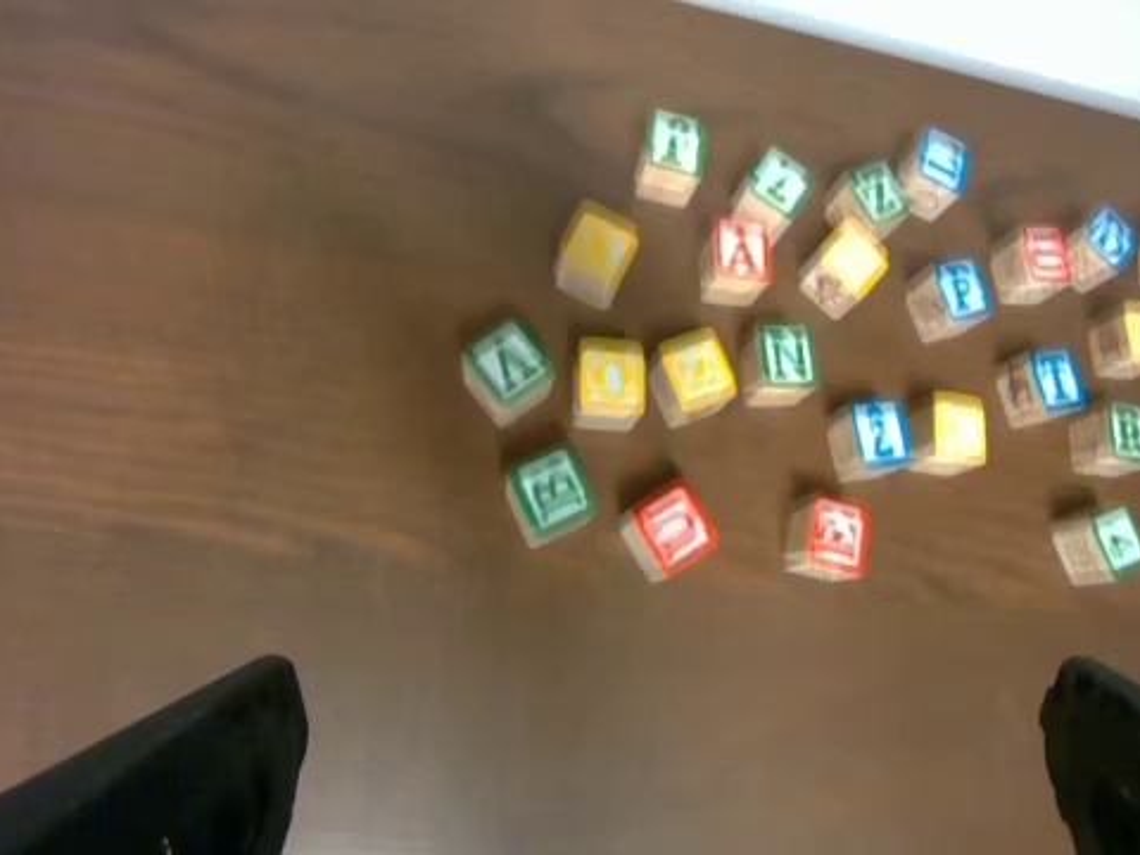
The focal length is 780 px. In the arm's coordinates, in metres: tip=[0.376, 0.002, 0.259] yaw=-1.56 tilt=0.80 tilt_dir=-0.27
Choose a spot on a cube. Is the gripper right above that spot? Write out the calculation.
Cube: pixel (602, 241)
Going straight down, the gripper lands at: (499, 676)
Gap right in the picture ≈ 0.032 m
Gap up in the picture ≈ 0.204 m
Picture right, in the arm's axes = (cos(yaw), sin(yaw)) = (cos(-1.56), sin(-1.56)) = (0.011, -1.000)
Picture up, in the arm's axes = (-sin(yaw), cos(yaw)) = (1.000, 0.011)
Move = gap right × picture right + gap up × picture up = 0.032 × (0.011, -1.000) + 0.204 × (1.000, 0.011) = (0.204, -0.030) m
Target = tip + move = (0.376, 0.002) + (0.204, -0.030) = (0.580, -0.028) m
Length of the move = √(0.204² + (-0.030)²) = 0.206 m
Lined up (within 0.02 m)? 0.206 ≥ 0.02, so no
